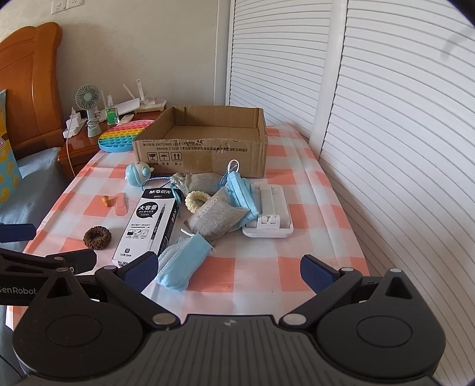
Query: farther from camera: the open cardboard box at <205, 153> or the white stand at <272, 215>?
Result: open cardboard box
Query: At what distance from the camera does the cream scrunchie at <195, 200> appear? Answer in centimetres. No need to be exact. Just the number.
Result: 35
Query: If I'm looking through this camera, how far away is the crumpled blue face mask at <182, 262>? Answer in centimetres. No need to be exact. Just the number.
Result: 24
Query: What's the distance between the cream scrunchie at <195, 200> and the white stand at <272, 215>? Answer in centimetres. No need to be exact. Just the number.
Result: 12
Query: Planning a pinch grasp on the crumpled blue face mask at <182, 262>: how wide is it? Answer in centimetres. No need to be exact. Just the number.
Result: 4
